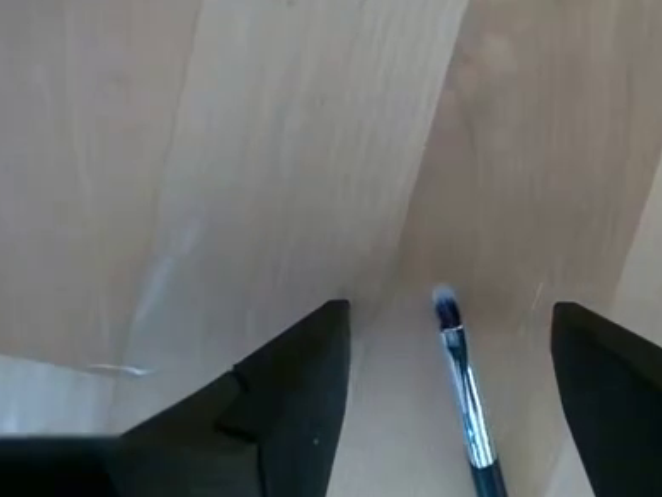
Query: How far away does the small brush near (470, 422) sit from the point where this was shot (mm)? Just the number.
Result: 115
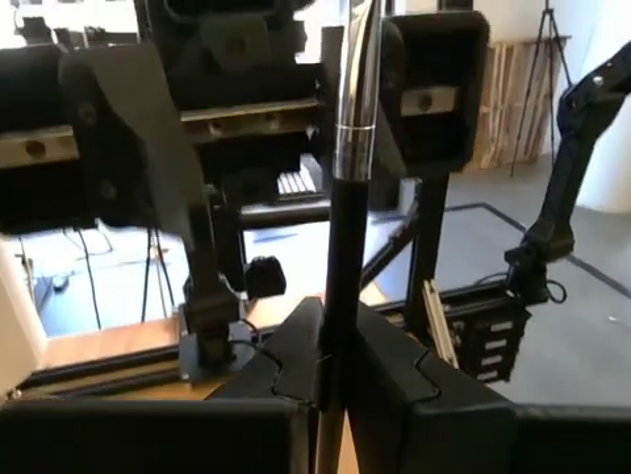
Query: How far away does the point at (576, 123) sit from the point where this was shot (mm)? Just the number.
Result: 627
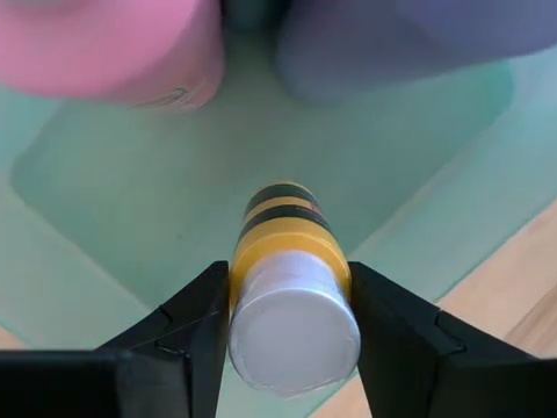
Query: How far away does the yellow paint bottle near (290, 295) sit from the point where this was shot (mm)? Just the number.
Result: 77
